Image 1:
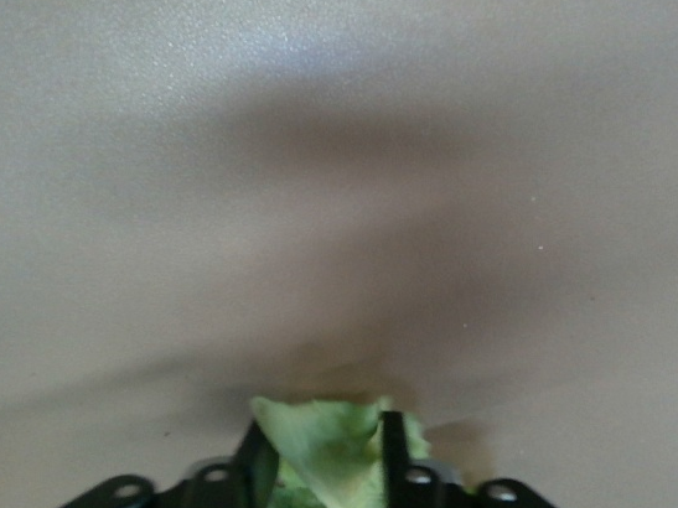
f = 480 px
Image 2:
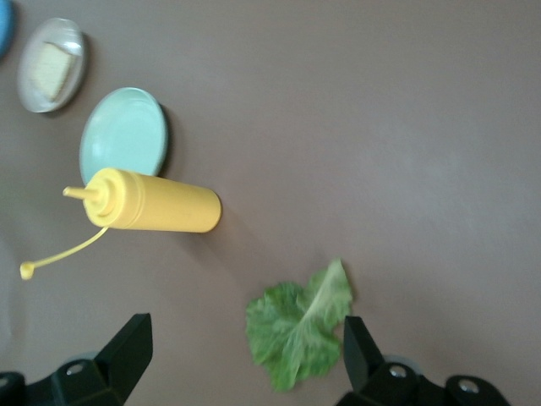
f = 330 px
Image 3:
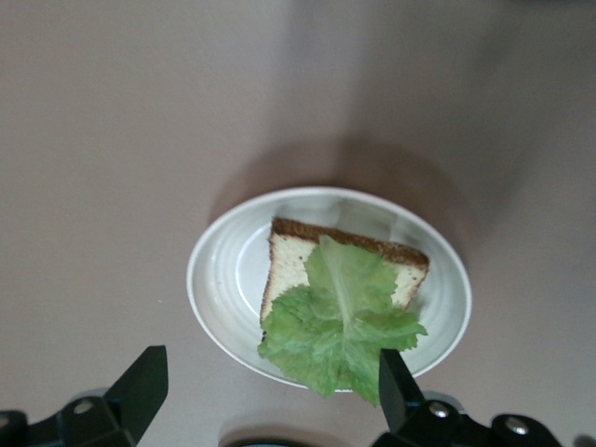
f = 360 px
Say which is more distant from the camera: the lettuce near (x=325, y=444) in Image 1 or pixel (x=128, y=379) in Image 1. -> pixel (x=128, y=379) in Image 1
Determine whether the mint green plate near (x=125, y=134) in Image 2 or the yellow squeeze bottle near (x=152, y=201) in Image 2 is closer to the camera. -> the yellow squeeze bottle
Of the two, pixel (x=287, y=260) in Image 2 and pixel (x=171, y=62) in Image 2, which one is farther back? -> pixel (x=171, y=62) in Image 2
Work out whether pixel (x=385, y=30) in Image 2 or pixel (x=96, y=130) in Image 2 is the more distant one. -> pixel (x=96, y=130) in Image 2
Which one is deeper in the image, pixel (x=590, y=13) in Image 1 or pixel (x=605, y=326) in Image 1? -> pixel (x=605, y=326) in Image 1
